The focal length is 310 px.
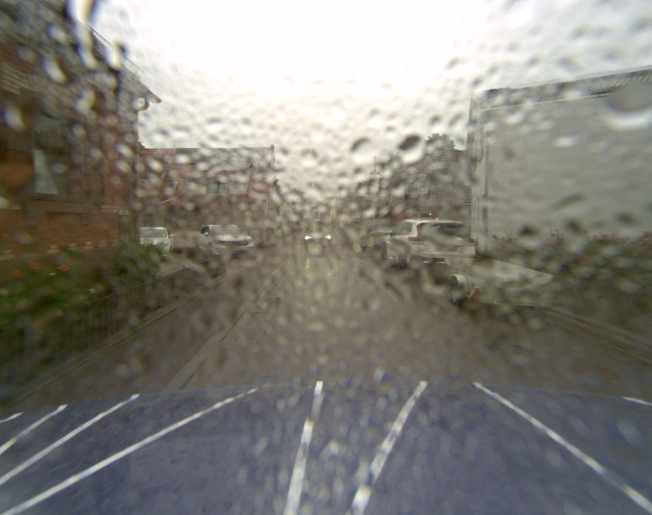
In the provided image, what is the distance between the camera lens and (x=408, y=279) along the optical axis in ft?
28.3

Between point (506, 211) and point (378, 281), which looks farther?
point (506, 211)

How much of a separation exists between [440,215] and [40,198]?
24.3 m

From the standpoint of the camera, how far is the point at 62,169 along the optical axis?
5.43 m

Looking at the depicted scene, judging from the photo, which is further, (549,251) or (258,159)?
(258,159)

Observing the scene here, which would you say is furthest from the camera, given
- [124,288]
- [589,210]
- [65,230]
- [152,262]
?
[589,210]

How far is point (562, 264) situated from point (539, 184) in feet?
13.5

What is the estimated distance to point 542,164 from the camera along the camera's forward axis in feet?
32.5

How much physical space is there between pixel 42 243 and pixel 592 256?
10112 millimetres

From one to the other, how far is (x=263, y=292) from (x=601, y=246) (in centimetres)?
732

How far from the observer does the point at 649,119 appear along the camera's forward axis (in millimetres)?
8828

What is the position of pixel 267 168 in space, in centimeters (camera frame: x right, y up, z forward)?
(-485, 736, 2466)

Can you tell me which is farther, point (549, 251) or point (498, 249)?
point (498, 249)

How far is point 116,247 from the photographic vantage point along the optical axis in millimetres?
6717

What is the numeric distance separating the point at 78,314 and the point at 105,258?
119 inches

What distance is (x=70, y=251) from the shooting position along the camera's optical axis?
17.9ft

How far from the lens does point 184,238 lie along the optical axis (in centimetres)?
1717

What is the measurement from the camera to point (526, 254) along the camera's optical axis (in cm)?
853

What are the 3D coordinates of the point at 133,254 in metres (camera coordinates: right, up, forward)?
(-3.82, 0.06, 6.05)

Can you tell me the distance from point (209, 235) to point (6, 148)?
9594 mm

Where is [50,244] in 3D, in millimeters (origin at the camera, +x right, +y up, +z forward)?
(-4597, 224, 5034)

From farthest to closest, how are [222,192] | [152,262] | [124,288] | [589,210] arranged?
1. [222,192]
2. [589,210]
3. [152,262]
4. [124,288]

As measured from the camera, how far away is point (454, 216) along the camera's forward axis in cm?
2441
